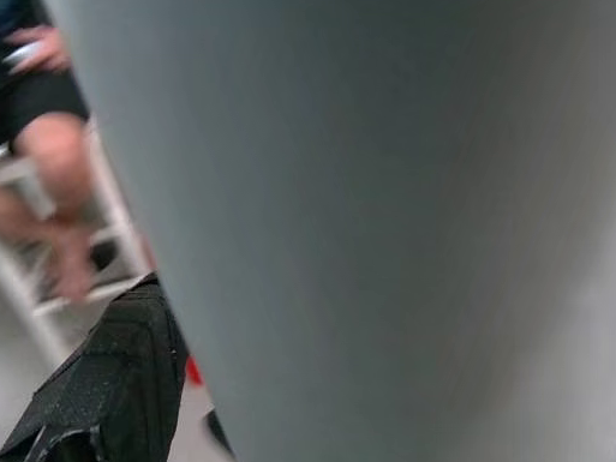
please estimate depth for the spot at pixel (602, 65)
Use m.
0.040 meters
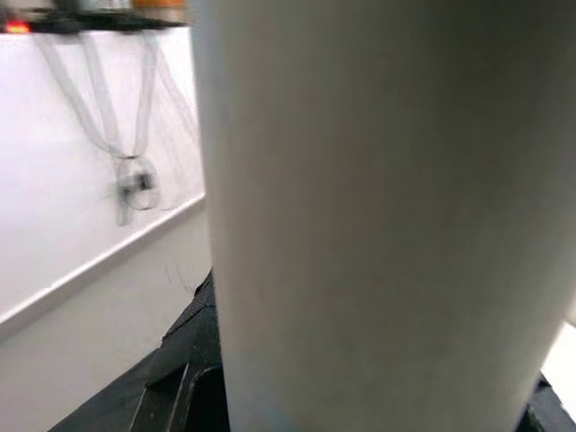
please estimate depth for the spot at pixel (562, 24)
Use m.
0.036 meters
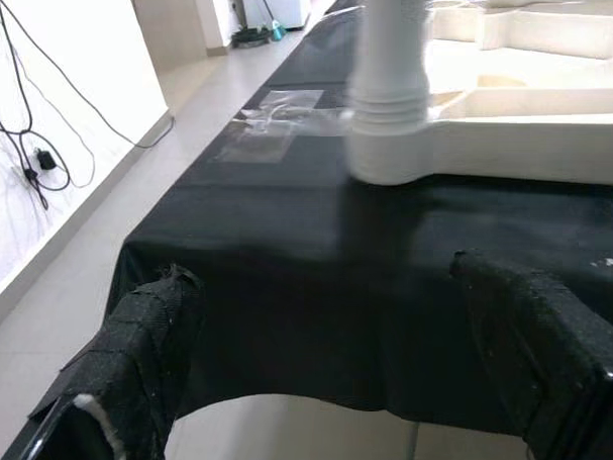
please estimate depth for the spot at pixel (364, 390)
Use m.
0.251 meters
